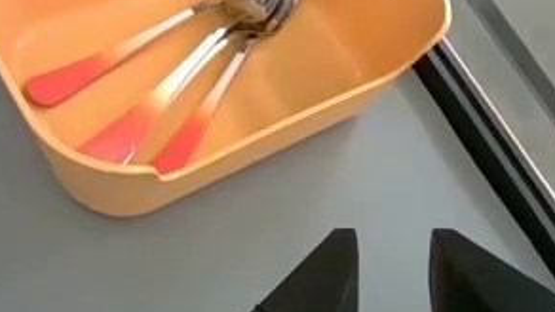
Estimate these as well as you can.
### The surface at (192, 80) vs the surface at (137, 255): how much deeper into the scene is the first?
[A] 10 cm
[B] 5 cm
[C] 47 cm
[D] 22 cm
B

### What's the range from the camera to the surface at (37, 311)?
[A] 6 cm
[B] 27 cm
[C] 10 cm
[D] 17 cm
B

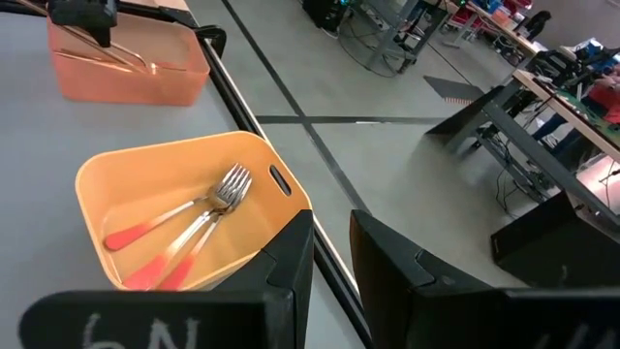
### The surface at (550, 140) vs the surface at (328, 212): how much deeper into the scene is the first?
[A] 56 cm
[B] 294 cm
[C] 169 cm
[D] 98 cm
D

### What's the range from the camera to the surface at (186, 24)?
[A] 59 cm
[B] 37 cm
A

